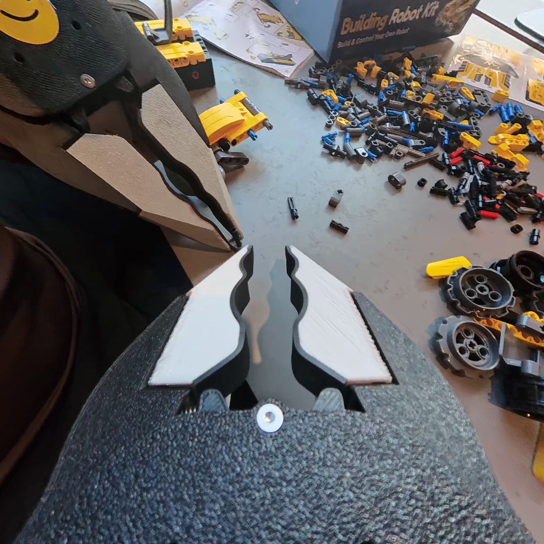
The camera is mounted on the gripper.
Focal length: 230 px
Query: what is distance between pixel column 408, row 85 and pixel column 36, row 205
[A] 0.229 m [B] 0.487 m [C] 0.107 m [D] 0.050 m
Result: [B]
Query: Find the distance between pixel column 522, row 96 and the camera.
[A] 0.285 m [B] 0.136 m
Result: [A]
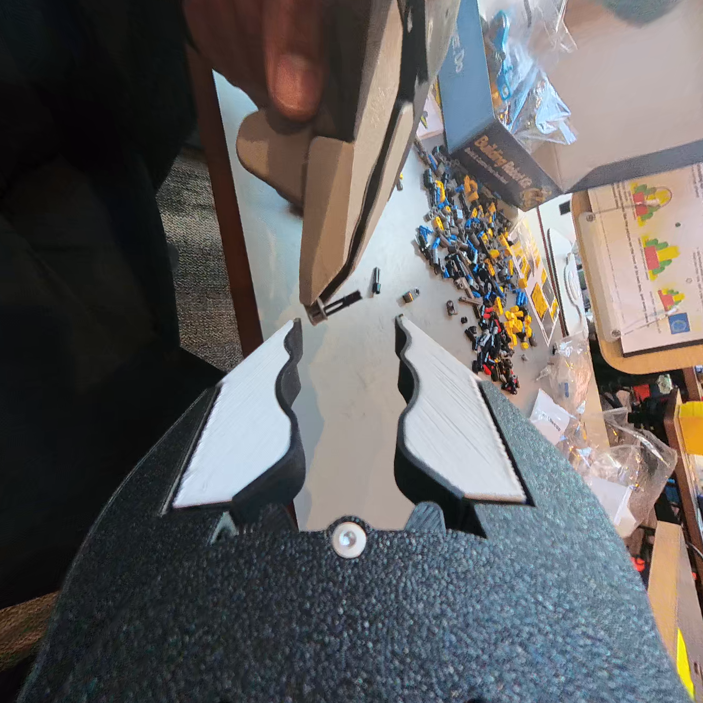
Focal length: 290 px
Query: what is distance between pixel column 43, row 99 and pixel column 415, row 378
[A] 0.154 m [B] 0.239 m [C] 0.573 m [D] 0.370 m
Result: [D]
Query: Find the distance between pixel column 415, row 378 and the camera.
[A] 0.037 m [B] 0.023 m [C] 0.060 m [D] 0.097 m
Result: [D]
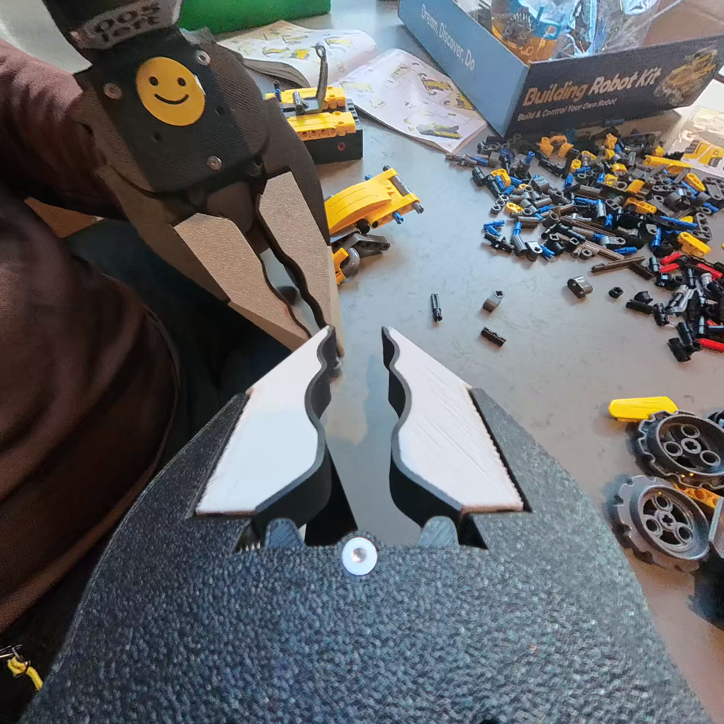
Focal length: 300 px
Query: what is distance between pixel column 114, row 137 and pixel column 142, row 360
[A] 0.193 m [B] 0.391 m
Result: [A]
Query: Find the distance between pixel column 310, row 82 and the camera.
[A] 0.337 m [B] 0.210 m
Result: [A]
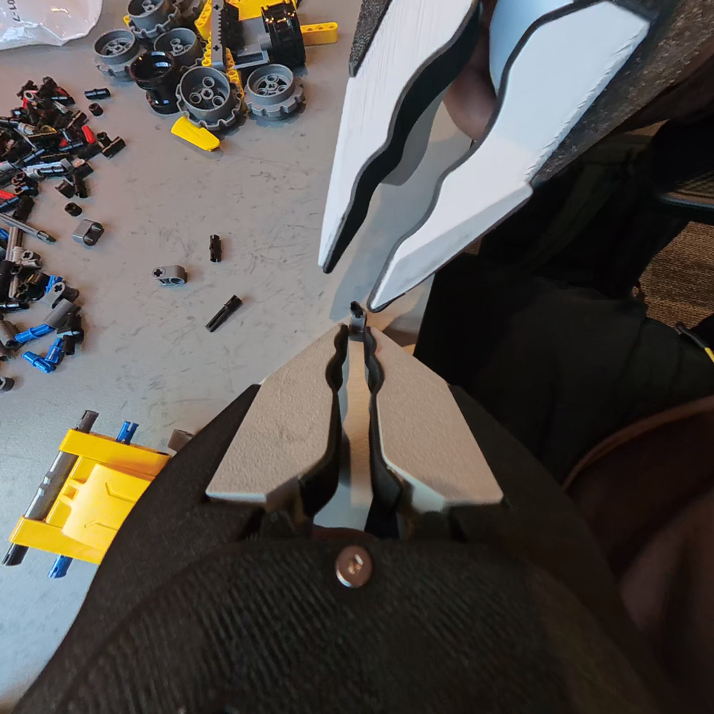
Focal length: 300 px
Query: what is distance between pixel column 556, row 94 and pixel column 624, row 47
Report lengths in m.
Result: 0.016 m
Query: Find the distance between pixel column 456, row 204 and the camera.
[A] 0.137 m [B] 0.193 m [C] 0.098 m
Result: [C]
